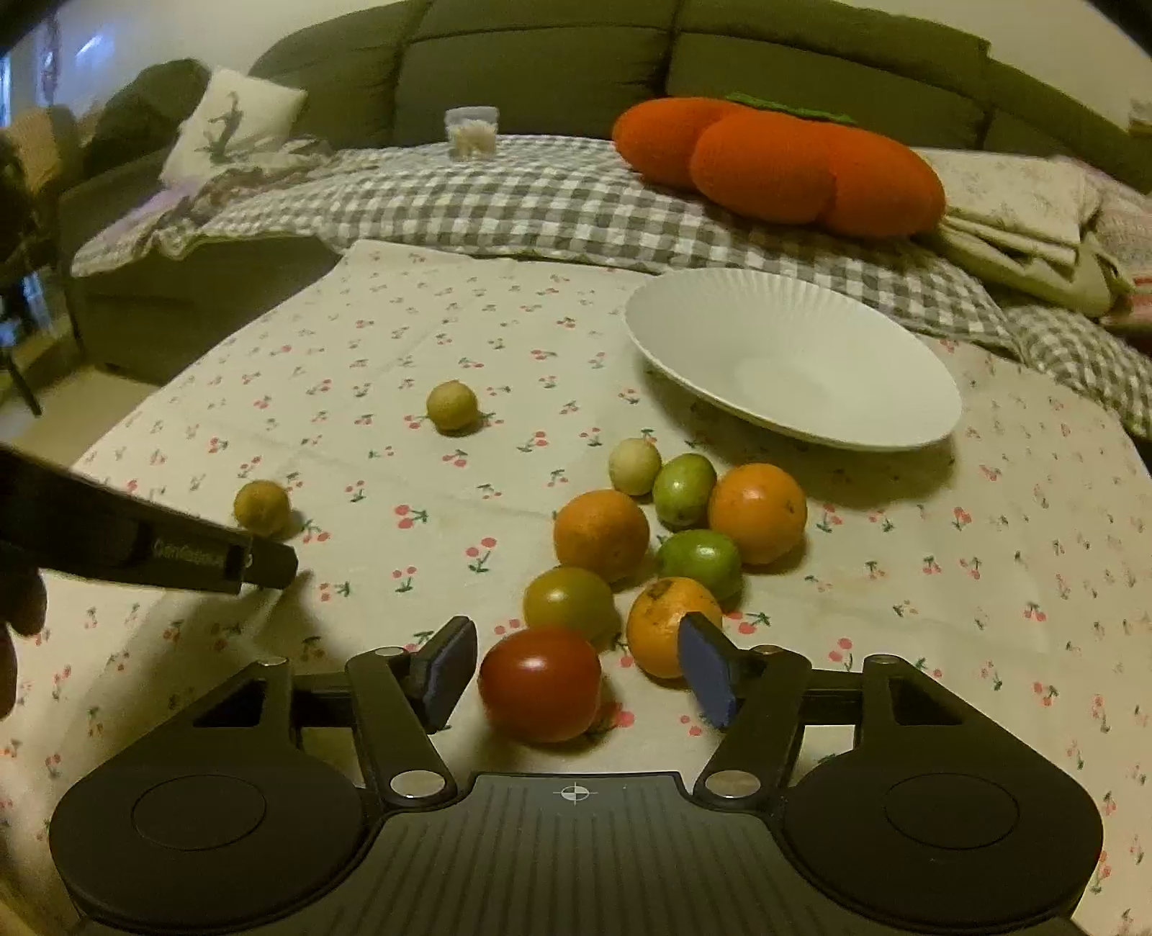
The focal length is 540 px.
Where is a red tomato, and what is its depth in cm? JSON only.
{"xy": [541, 682], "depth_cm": 14.4}
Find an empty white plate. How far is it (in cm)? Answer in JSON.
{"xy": [829, 317], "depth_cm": 34.2}
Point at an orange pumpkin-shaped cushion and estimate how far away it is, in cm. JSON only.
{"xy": [778, 163], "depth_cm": 36.3}
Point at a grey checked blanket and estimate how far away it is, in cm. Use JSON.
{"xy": [505, 202], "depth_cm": 46.1}
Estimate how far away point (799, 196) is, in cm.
37.3
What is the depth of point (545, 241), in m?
0.446
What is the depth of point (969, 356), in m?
0.346
